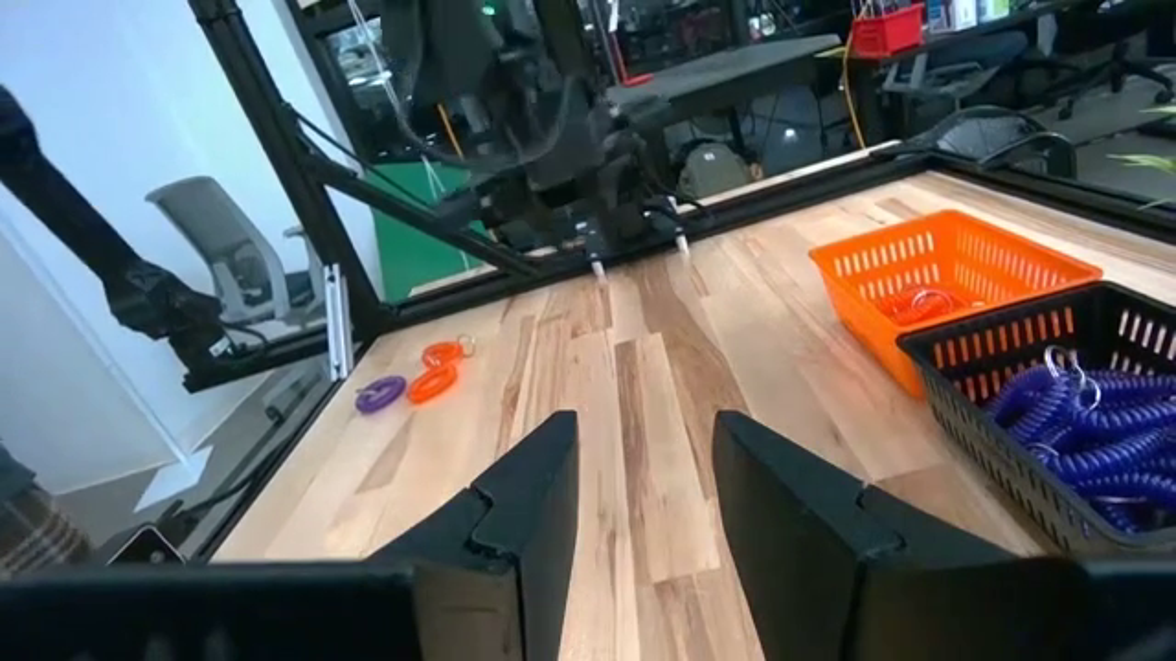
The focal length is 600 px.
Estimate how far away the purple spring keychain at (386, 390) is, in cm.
56.7
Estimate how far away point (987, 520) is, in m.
0.266
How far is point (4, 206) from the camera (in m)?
2.273
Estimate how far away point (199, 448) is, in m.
2.785
